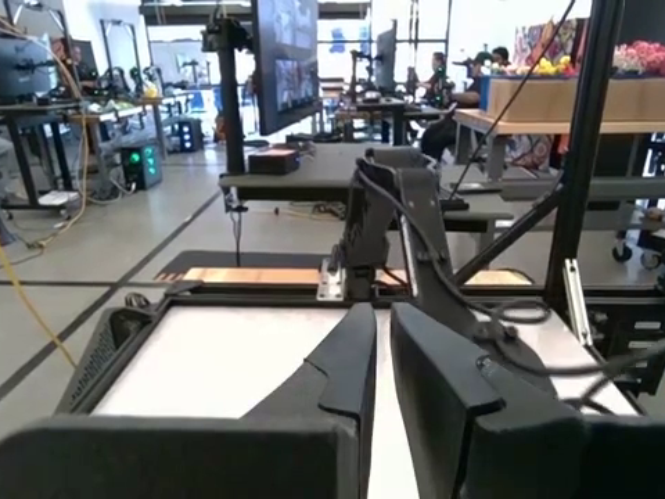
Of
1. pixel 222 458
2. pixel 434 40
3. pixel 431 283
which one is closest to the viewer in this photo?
pixel 222 458

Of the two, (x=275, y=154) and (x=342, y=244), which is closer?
(x=342, y=244)

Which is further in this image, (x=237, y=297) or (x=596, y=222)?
(x=596, y=222)

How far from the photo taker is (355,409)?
0.198 ft

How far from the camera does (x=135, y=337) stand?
72.7 centimetres

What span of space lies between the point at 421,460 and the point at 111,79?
4646 millimetres

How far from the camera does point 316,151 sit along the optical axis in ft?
4.90

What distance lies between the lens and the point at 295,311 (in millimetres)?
819

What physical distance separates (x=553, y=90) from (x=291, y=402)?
2.46 m

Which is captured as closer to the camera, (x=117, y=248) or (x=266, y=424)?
(x=266, y=424)

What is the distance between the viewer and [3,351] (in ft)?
6.62

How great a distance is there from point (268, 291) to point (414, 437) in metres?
0.79

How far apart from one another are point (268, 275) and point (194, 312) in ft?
0.59

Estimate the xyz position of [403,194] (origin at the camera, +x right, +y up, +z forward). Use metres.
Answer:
(0.072, 0.055, 0.454)

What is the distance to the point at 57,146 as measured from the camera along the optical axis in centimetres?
366.6

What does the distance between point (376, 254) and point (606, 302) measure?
1.441ft

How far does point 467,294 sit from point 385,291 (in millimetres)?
159

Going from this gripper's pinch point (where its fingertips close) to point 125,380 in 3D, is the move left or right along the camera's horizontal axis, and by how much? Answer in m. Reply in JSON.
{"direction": "left", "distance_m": 0.313}

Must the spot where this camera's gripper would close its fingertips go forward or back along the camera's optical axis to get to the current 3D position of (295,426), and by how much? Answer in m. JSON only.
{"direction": "back", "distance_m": 0.073}

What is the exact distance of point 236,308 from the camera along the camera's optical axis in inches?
32.80

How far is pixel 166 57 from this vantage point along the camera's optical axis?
465.6cm

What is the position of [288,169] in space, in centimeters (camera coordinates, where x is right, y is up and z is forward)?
(-11.8, 21.4, 121.6)

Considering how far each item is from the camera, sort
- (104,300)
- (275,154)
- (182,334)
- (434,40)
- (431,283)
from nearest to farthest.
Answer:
(431,283) → (182,334) → (275,154) → (104,300) → (434,40)

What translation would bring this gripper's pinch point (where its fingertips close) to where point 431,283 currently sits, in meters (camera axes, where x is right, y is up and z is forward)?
(0.079, -0.011, 0.303)

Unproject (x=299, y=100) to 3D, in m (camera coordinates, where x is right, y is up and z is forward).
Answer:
(-0.099, 0.453, 1.370)

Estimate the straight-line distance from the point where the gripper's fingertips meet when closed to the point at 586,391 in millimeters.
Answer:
584

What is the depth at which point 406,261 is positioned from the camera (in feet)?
1.42
